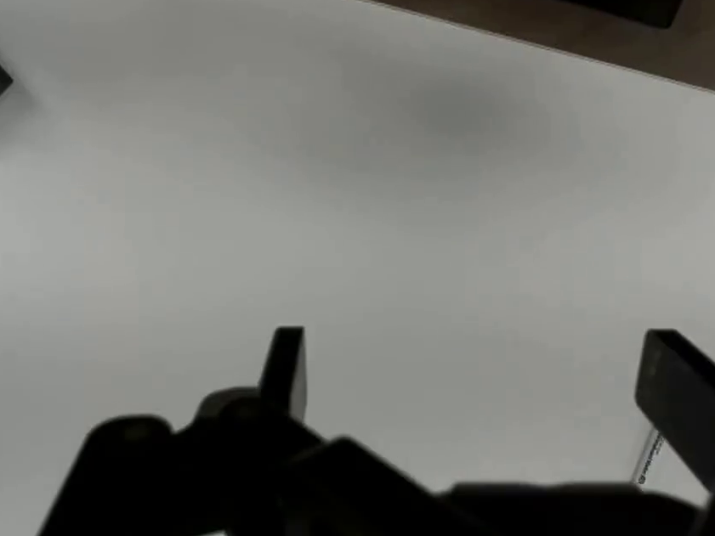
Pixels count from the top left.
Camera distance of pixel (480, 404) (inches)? About 22.4 inches.
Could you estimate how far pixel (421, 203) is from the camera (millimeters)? It's 516 millimeters away.
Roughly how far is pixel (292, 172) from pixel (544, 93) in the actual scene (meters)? Straight line: 0.209 meters.
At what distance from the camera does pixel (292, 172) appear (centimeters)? The depth is 52.0 centimeters.
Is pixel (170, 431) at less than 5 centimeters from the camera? No.
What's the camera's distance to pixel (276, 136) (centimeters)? That's 51.2 centimeters.
